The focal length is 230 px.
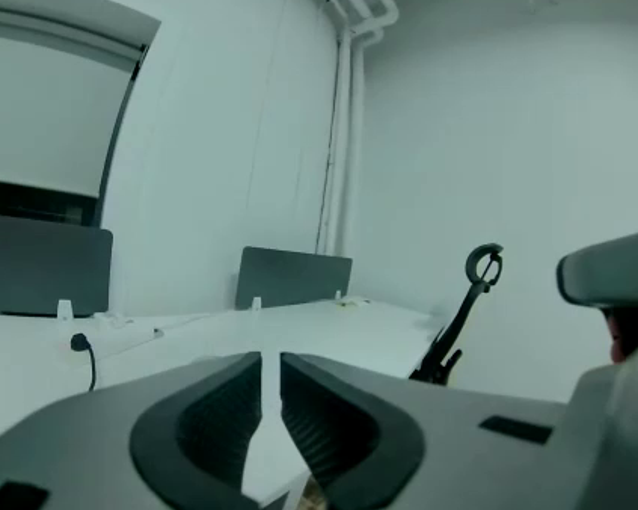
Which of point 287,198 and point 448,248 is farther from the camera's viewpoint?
point 448,248

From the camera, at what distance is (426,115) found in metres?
1.36

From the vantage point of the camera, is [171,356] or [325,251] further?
[325,251]

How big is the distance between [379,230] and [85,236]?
1.49 m

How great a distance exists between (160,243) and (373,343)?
78.6cm

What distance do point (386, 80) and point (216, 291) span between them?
1874 mm

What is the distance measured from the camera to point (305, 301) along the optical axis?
1.13m

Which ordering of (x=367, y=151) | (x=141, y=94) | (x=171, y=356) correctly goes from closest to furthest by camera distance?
(x=171, y=356) < (x=141, y=94) < (x=367, y=151)

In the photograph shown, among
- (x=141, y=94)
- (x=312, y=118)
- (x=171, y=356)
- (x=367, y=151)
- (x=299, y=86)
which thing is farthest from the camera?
(x=367, y=151)

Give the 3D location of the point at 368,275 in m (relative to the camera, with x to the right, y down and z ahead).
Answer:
(0.333, 0.136, 1.540)

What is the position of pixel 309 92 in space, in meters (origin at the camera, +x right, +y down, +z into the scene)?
(-0.022, -0.940, 1.157)

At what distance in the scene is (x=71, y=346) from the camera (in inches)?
10.10

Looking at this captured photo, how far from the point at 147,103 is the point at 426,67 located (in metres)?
1.80

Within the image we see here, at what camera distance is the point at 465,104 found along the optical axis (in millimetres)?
1223

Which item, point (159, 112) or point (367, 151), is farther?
point (367, 151)

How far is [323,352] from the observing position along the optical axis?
0.63 meters

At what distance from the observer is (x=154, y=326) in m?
0.52

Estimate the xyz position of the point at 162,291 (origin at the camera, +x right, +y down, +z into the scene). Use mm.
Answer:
(-524, 133, 655)

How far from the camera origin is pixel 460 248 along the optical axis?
128.0 cm

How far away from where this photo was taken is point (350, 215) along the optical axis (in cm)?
149.5

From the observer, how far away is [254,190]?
0.93 metres

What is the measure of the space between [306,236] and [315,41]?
1286mm

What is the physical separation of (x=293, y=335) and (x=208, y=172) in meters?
0.65
